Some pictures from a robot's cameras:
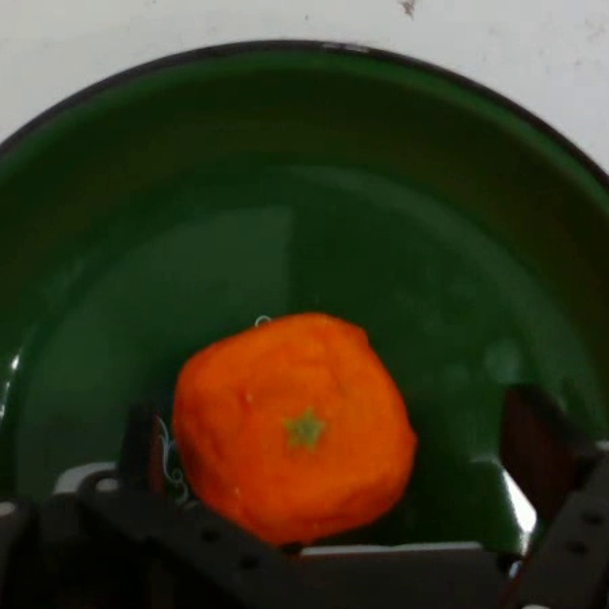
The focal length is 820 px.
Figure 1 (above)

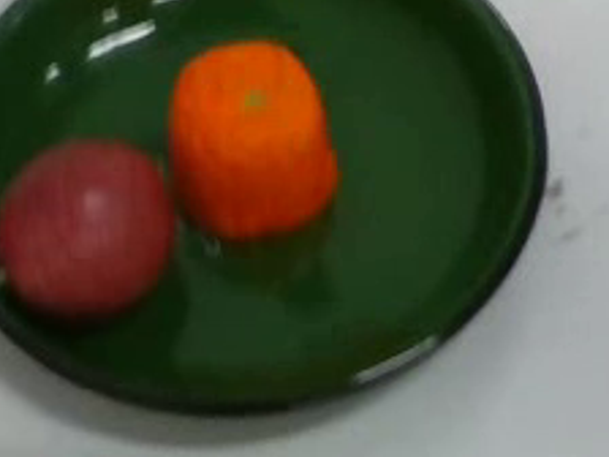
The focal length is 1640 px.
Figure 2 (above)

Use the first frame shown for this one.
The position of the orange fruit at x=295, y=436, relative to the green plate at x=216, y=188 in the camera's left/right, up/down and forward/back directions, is 1.6 centimeters right, 6.6 centimeters down and 6.2 centimeters back.
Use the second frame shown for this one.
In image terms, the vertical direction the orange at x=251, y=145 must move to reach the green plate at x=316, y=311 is down.
